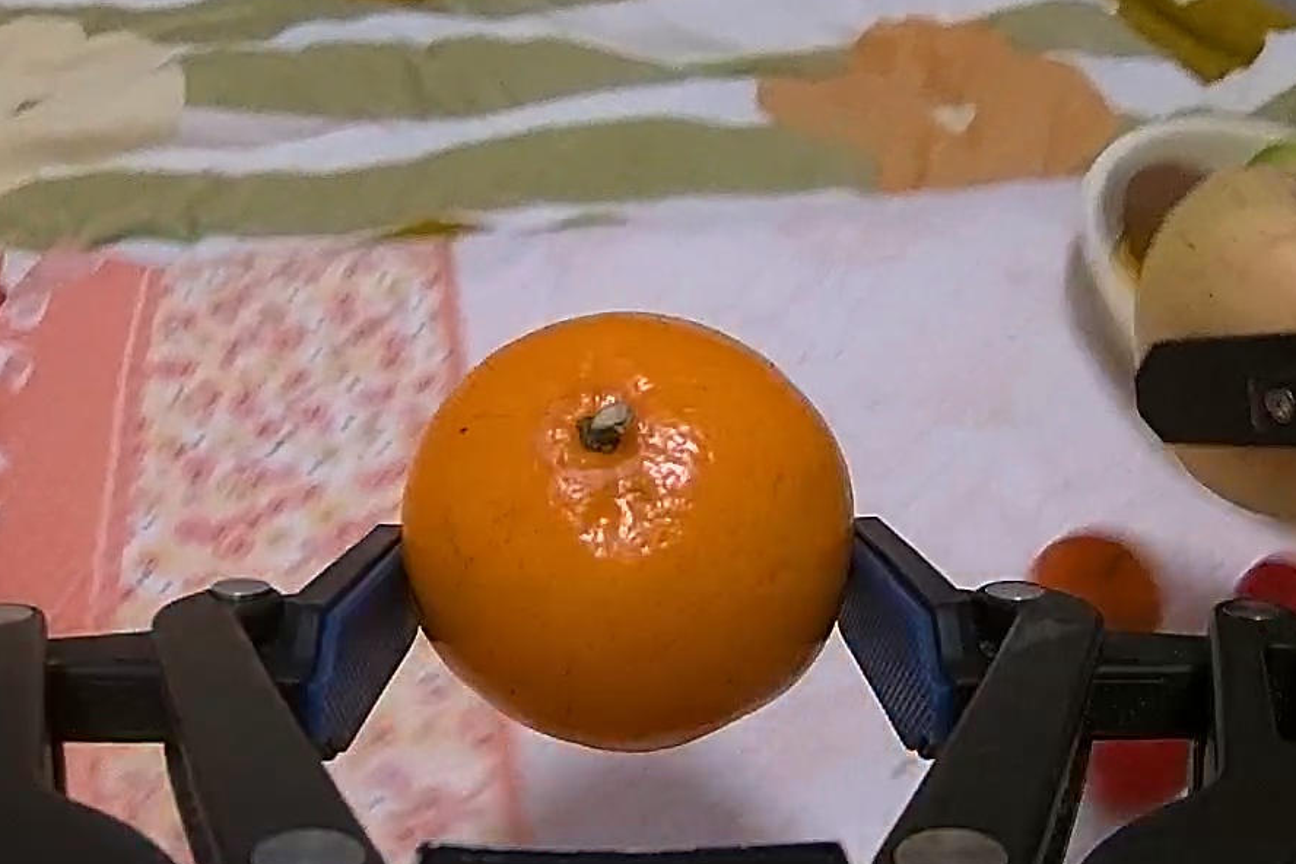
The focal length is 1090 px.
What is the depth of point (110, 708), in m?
0.10
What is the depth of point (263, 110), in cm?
74.7
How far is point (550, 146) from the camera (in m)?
0.73
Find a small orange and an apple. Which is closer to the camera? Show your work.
Small orange: at (629, 507), depth ≈ 12.6 cm
Apple: at (1270, 250), depth ≈ 16.2 cm
Depths: 12.6 < 16.2
Closer: small orange
